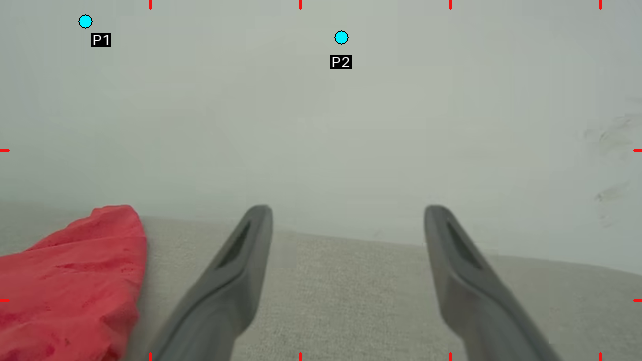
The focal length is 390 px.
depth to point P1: 0.616 m
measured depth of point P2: 0.554 m
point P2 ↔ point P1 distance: 0.402 m
